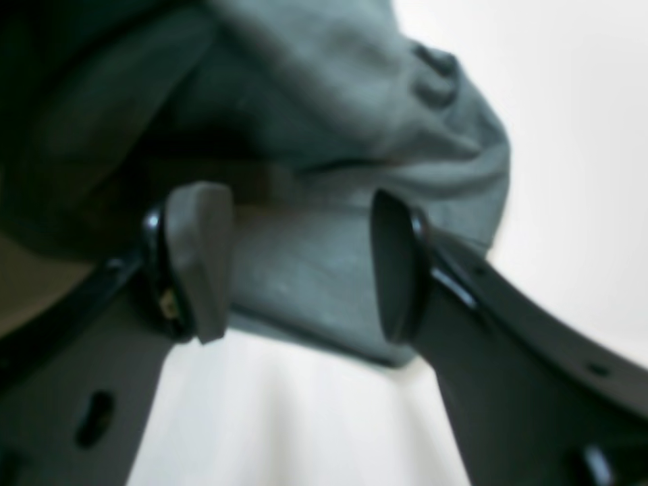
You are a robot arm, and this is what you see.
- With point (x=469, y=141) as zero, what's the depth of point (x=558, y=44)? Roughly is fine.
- 54 millimeters.
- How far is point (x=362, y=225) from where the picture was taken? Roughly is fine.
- 168 millimeters.
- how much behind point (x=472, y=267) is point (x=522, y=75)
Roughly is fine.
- 145 millimeters.
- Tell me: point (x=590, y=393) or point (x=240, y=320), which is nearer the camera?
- Point (x=590, y=393).
